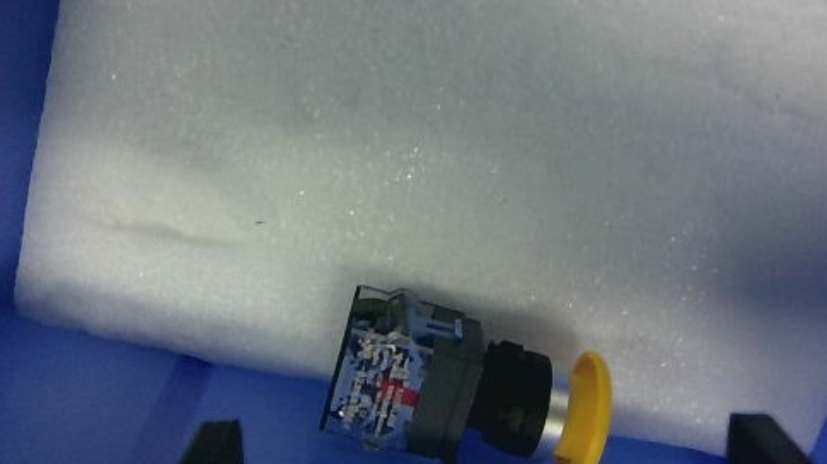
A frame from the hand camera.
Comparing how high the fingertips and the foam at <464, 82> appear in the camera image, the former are lower.
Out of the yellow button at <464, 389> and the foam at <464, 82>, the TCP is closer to the yellow button.
